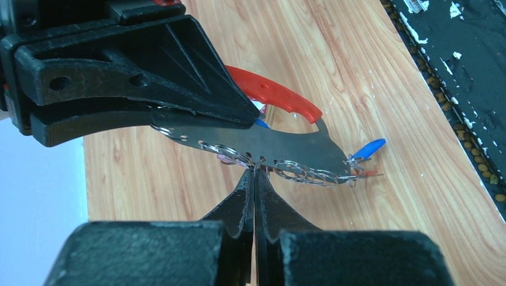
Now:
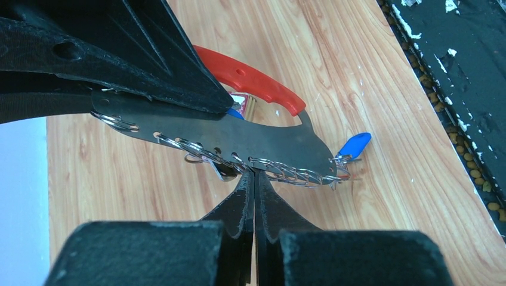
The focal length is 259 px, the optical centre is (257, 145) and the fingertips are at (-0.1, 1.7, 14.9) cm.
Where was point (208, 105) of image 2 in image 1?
[240, 117]
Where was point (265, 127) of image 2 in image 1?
[287, 134]
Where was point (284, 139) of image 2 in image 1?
[304, 144]
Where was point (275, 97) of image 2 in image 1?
[295, 107]
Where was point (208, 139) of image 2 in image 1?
[240, 145]
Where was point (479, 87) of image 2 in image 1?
[483, 87]
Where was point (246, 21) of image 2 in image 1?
[264, 31]
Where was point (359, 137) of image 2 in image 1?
[375, 143]
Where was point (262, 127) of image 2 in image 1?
[285, 134]
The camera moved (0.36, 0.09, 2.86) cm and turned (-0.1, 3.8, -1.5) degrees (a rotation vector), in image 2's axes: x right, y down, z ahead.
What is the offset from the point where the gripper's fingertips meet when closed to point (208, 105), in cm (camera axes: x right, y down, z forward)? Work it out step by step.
Same point in image 1: (240, 117)
Lens distortion: small, but the parallax is too slight for a reliable depth
Depth by eye ≈ 13.9 cm
Right of the camera = (x − centre x) × depth / focal length = (208 − 257) × 13.9 / 259 = -2.6 cm
Down from the camera = (y − centre y) × depth / focal length = (105 − 145) × 13.9 / 259 = -2.1 cm
Offset = (right, down, depth) − fingertips = (-2.6, -2.1, 13.9) − (-0.1, 1.7, 14.9) = (-2.5, -3.8, -1.0) cm
Would the fingertips close on that exact spot? no
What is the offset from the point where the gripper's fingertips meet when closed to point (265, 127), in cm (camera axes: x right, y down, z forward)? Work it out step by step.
Same point in image 1: (287, 134)
Lens distortion: small
Corrected for the turn = (287, 134) rotated by (0.1, -3.8, 1.5) degrees = (270, 134)
Parallax in y = 134 − 127 = 7 px, too small to triangulate
Depth by eye ≈ 16.1 cm
Right of the camera = (x − centre x) × depth / focal length = (265 − 257) × 16.1 / 259 = 0.5 cm
Down from the camera = (y − centre y) × depth / focal length = (127 − 145) × 16.1 / 259 = -1.1 cm
Offset = (right, down, depth) − fingertips = (0.5, -1.1, 16.1) − (-0.1, 1.7, 14.9) = (0.6, -2.8, 1.2) cm
Would the fingertips close on that exact spot? no
